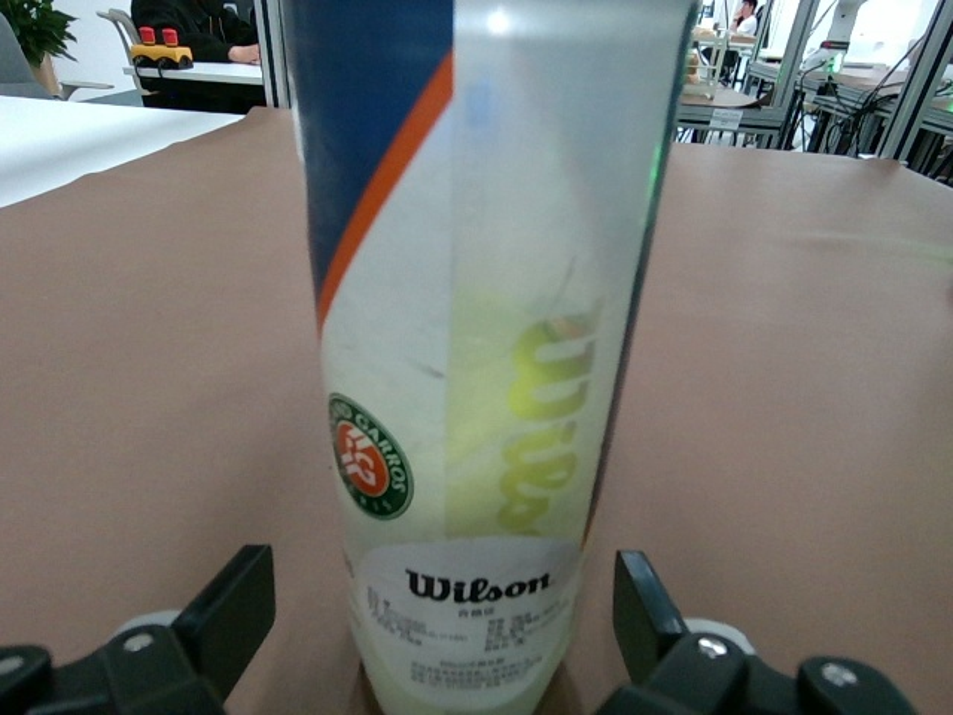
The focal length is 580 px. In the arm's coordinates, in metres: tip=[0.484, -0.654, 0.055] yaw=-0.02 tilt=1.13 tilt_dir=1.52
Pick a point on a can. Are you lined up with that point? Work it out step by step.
Can: pixel (477, 343)
Spot straight below the gripper: (443, 700)
Gap right in the picture ≈ 0.005 m
Gap up in the picture ≈ -0.023 m (measured in the arm's xy plane; from this camera angle, the point appears above the landing spot)
Picture right, in the arm's axes = (cos(yaw), sin(yaw)) = (cos(-0.02), sin(-0.02)) = (1.000, -0.020)
Picture up, in the arm's axes = (-sin(yaw), cos(yaw)) = (0.020, 1.000)
Move = gap right × picture right + gap up × picture up = 0.005 × (1.000, -0.020) + (-0.023) × (0.020, 1.000) = (0.005, -0.023) m
Target = tip + move = (0.484, -0.654) + (0.005, -0.023) = (0.489, -0.677) m
Distance to move = √(0.005² + (-0.023)²) = 0.024 m
Lined up (within 0.02 m)? 0.024 ≥ 0.02, so no
